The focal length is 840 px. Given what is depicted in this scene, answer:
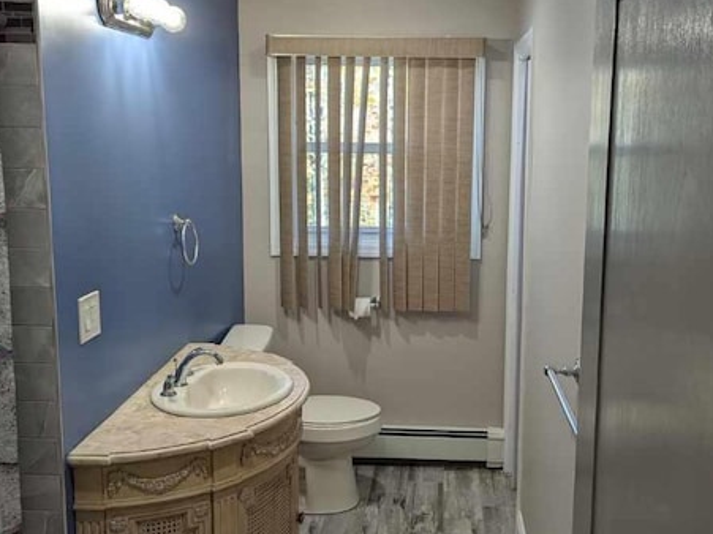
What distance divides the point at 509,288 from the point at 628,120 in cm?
275

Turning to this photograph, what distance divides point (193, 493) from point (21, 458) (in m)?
0.45

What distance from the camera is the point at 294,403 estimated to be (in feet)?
8.07

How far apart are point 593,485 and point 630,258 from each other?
15.5 inches

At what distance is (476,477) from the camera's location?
397 centimetres

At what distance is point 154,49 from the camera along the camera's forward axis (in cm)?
269

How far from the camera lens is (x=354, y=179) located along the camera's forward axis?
3847mm

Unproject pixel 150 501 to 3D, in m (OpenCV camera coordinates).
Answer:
(-0.53, 0.61, 2.13)

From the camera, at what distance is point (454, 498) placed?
12.3ft

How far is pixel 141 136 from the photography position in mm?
2595

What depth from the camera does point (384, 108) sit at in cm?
380

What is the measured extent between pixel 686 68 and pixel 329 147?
300 cm

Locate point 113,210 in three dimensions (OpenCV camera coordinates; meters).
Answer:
(-0.70, -0.16, 2.37)

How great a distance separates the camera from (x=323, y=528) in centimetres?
343

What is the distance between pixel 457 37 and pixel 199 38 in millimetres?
1178

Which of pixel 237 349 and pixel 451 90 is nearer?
pixel 237 349

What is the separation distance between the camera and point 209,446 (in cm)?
215

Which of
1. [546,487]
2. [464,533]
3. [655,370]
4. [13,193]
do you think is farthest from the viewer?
[464,533]

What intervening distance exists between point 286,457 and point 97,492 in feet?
2.05

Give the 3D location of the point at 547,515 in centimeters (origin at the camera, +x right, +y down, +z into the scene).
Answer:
(59, 77, 259)

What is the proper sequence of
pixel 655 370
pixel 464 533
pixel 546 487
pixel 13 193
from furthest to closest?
pixel 464 533, pixel 546 487, pixel 13 193, pixel 655 370

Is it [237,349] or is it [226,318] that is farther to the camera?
[226,318]

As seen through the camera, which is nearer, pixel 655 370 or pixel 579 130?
pixel 655 370
